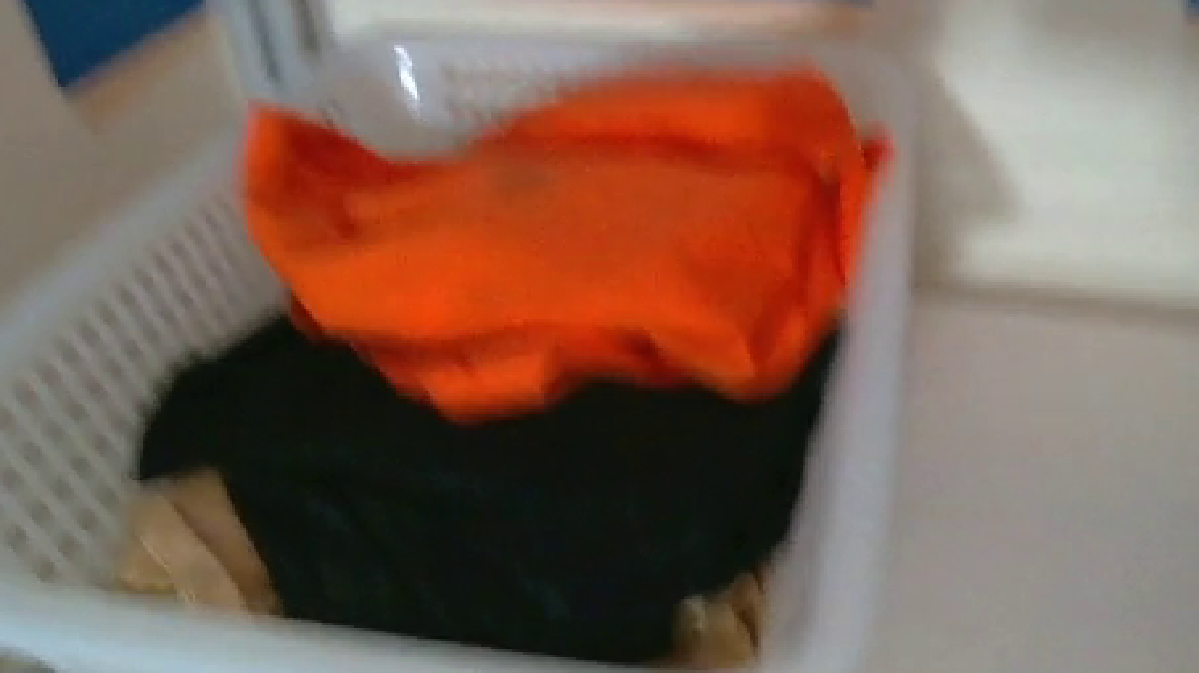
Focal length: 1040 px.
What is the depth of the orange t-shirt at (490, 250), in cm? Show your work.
True span ≈ 19.8 cm
Endpoints: (272, 268), (870, 221)
Span in pixels = √((870 - 272)² + (268 - 221)²) = 600 px
Depth = focal length · true span / span in pixels = 1040 · 19.8 / 600 = 34.3 cm
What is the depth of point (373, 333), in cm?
33.6
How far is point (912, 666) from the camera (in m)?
0.329
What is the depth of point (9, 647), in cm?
23.0
